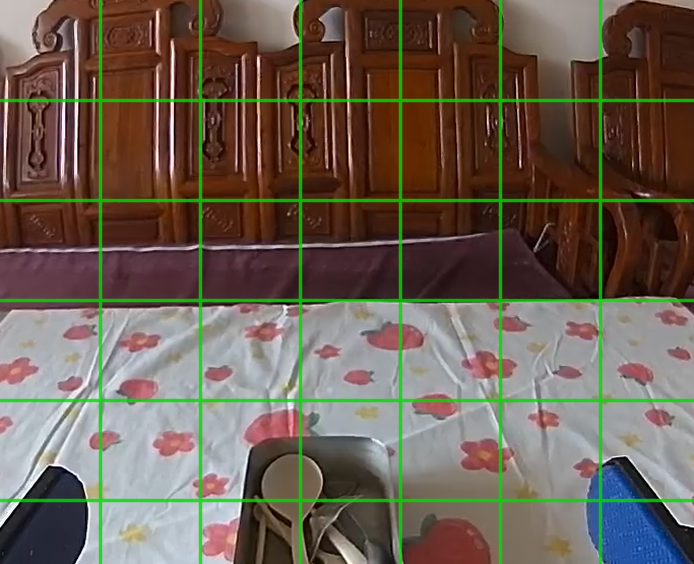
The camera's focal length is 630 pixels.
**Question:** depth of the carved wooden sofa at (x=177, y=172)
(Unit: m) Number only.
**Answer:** 1.51

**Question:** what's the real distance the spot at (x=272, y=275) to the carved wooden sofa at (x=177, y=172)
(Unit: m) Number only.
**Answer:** 0.42

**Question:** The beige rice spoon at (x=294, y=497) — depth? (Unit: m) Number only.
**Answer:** 0.52

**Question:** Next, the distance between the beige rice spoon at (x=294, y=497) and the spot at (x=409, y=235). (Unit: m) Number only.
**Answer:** 1.09

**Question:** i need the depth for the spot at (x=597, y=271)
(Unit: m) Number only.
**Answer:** 1.13

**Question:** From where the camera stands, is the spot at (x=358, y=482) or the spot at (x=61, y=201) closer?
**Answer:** spot at (x=358, y=482)

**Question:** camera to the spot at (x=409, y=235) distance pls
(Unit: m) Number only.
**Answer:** 1.55

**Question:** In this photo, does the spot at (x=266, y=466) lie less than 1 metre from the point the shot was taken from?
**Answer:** yes

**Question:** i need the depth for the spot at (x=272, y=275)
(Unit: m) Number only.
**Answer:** 1.31

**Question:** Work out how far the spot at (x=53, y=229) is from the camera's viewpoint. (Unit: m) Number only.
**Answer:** 1.52

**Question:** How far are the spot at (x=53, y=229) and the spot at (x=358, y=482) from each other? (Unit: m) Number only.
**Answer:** 1.28

